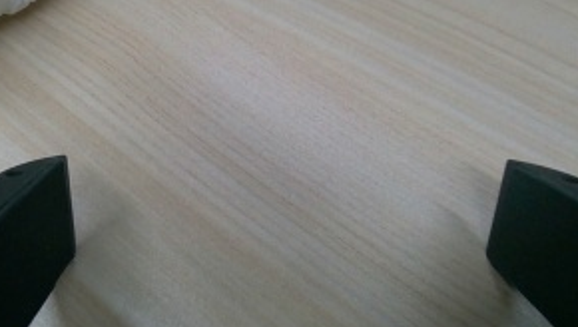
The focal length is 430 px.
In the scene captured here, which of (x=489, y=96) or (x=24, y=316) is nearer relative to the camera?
(x=24, y=316)

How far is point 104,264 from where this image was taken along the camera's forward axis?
91 millimetres

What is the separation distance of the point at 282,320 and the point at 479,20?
101 mm

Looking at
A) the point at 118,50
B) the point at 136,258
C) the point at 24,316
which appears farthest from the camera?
the point at 118,50

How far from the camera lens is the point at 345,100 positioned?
115 mm

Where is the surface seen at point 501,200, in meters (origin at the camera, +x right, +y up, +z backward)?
(0.038, -0.007, -0.085)

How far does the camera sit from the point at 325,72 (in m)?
0.118

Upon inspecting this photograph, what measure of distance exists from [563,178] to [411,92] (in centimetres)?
4.8

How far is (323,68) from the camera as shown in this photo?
4.66 inches

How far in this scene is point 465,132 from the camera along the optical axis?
0.114 meters

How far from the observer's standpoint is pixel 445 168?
11.0 centimetres

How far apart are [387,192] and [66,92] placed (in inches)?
3.33

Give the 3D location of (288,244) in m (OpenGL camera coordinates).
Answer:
(-0.001, -0.018, -0.097)

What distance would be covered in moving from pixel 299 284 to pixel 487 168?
0.054 metres

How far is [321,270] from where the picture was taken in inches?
3.77

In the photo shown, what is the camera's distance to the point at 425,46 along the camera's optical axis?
12.5cm

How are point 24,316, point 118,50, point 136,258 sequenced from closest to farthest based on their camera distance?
point 24,316
point 136,258
point 118,50

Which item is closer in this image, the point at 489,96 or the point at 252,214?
the point at 252,214

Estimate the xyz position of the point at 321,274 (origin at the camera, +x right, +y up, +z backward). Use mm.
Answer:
(7, -24, -95)

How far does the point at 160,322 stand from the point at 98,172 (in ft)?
0.123

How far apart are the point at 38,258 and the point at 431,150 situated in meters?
0.089

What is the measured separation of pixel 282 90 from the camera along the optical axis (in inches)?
4.48

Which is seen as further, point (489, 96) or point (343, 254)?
point (489, 96)
